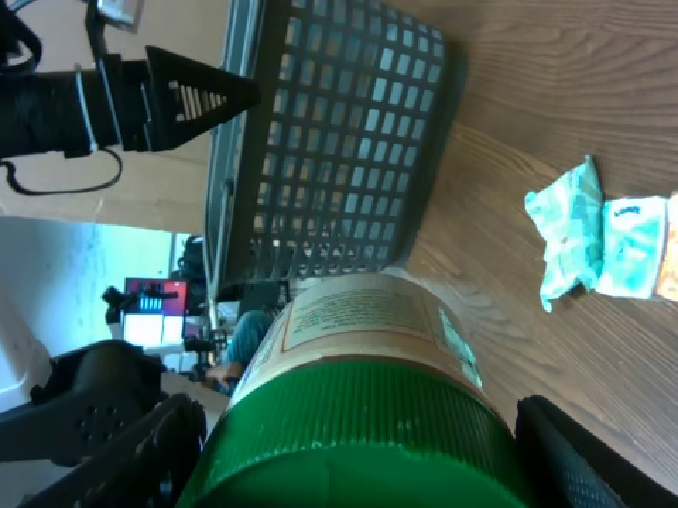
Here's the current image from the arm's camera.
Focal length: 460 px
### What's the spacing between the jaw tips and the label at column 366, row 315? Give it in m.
0.022 meters.

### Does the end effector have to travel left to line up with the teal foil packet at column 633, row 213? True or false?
False.

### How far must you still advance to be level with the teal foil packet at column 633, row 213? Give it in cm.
24.7 centimeters.

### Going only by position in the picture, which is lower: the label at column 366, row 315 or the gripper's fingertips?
The gripper's fingertips.

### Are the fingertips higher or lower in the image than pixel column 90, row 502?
Higher.

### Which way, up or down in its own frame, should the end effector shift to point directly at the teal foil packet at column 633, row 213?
Down.

